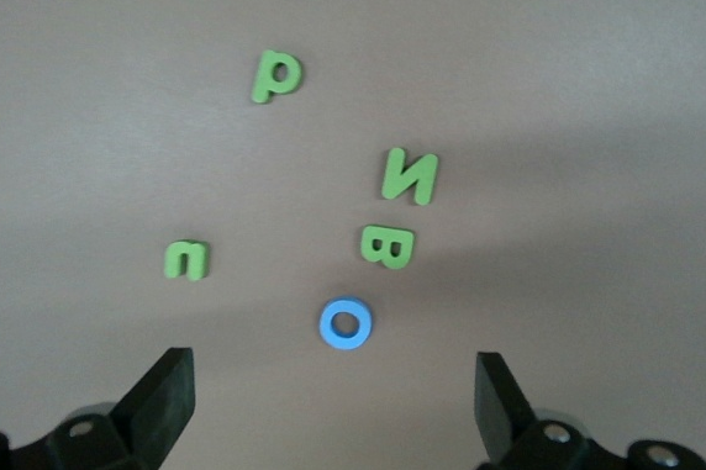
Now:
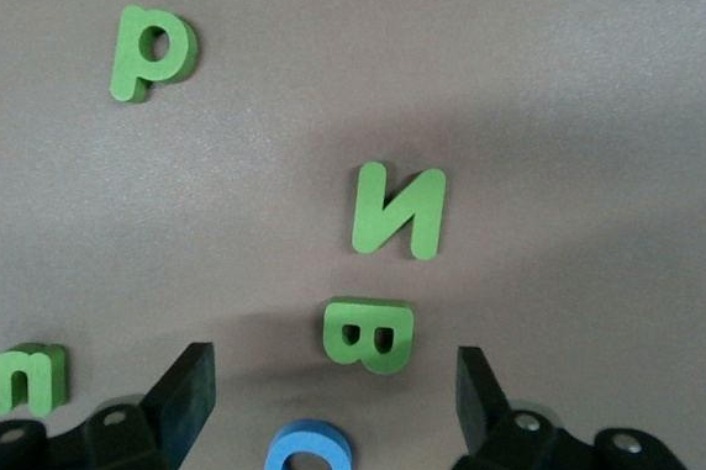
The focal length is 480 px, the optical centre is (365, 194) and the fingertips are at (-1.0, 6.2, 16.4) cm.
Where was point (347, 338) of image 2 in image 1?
[374, 246]
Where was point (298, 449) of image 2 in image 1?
[340, 310]
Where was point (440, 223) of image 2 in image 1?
[432, 185]
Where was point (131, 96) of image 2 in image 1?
[264, 100]
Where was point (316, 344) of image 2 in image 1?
[356, 249]
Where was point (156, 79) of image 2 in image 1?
[278, 92]
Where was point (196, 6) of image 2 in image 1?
[303, 52]
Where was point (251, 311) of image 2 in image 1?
[318, 228]
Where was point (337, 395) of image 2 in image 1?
[366, 280]
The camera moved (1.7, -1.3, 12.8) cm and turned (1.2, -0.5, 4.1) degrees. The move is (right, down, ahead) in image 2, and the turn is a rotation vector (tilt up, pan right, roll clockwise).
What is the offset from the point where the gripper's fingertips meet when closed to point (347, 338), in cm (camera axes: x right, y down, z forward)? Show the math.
Match in image 1: (374, 246)
Lens distortion: small
With the camera's turn undone = (374, 246) rotated by (-1.2, 0.5, -4.1) degrees = (382, 255)
Parallax in y = 255 − 338 = -83 px
Pixels from centre = 255 − 194 = 61 px
Depth = (focal length × move down − pixels from centre × move ahead) ÷ parallax = (480 × (-1.3) − 61 × 12.8) ÷ (-83) = (-624 − 780.8) ÷ (-83) = -1404.8 ÷ (-83) = 16.9 cm
Right of the camera = (x − centre x) × depth ÷ focal length = (347 − 365) × 16.9 ÷ 480 = -0.6 cm
Down from the camera = (y − centre y) × depth ÷ focal length = (338 − 194) × 16.9 ÷ 480 = 5.1 cm
Offset = (right, down, depth) − fingertips = (-0.6, 5.1, 16.9) − (-1.0, 6.2, 16.4) = (0.4, -1.1, 0.5) cm
Would closing now pinch that exact spot? maybe
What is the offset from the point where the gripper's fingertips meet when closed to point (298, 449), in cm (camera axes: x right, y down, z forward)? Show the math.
Match in image 1: (340, 310)
Lens distortion: small
With the camera's turn undone = (340, 310) rotated by (-1.2, 0.5, -4.1) degrees = (353, 322)
Parallax in y = 322 − 449 = -127 px
Pixels from centre = 322 − 194 = 128 px
Depth = (focal length × move down − pixels from centre × move ahead) ÷ parallax = (480 × (-1.3) − 128 × 12.8) ÷ (-127) = (-624 − 1638.4) ÷ (-127) = -2262.4 ÷ (-127) = 17.8 cm
Right of the camera = (x − centre x) × depth ÷ focal length = (298 − 365) × 17.8 ÷ 480 = -2.5 cm
Down from the camera = (y − centre y) × depth ÷ focal length = (449 − 194) × 17.8 ÷ 480 = 9.5 cm
Offset = (right, down, depth) − fingertips = (-2.5, 9.5, 17.8) − (-1.0, 6.2, 16.4) = (-1.5, 3.3, 1.4) cm
Would closing now pinch that exact spot? no
